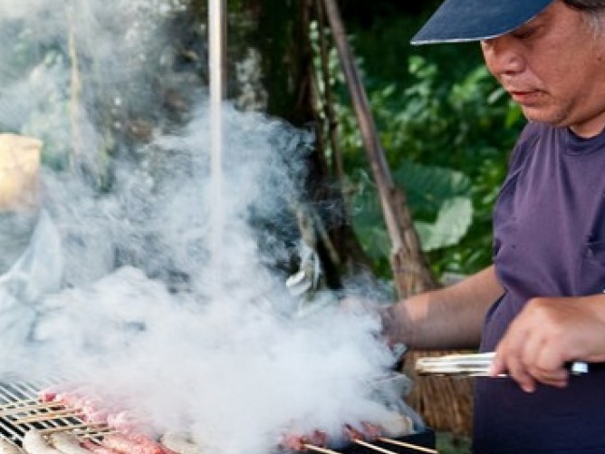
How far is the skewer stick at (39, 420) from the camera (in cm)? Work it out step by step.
Edges: (5, 419), (80, 419)
Real size ≈ 16.5 cm
Size in pixels = 80 − 5 = 75 px
Focal length ≈ 1320 px
Distance = focal length × real size / size in pixels = 1320 × 16.5 / 75 = 290.4 cm
